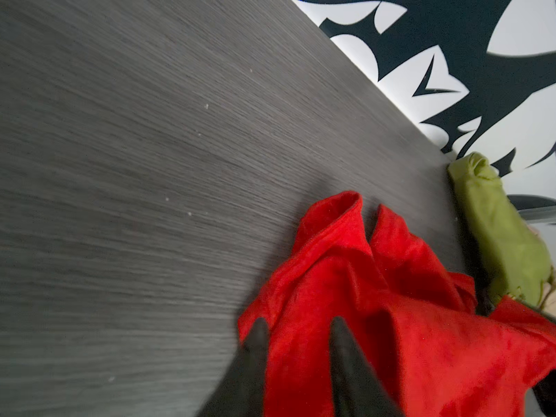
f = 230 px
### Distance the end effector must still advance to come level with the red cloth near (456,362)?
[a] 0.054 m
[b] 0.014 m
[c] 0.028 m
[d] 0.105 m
c

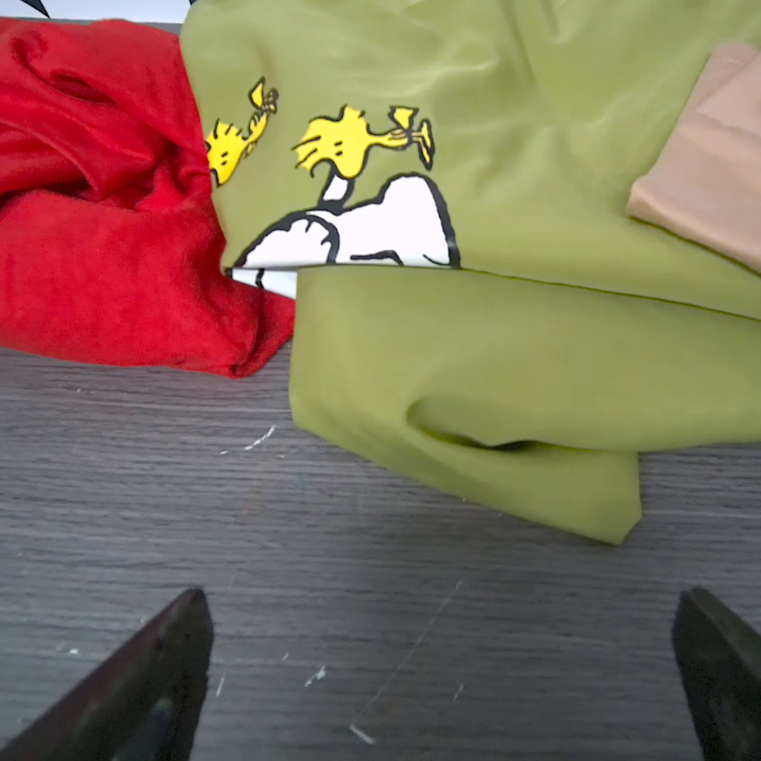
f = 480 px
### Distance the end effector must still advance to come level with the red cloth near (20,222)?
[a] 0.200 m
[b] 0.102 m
b

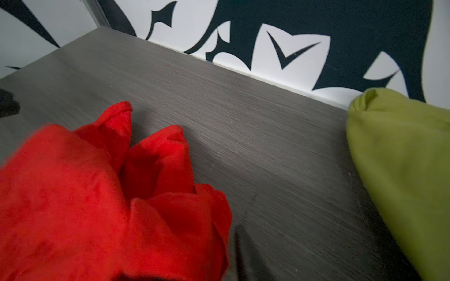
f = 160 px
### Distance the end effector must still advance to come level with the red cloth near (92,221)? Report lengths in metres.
0.007 m

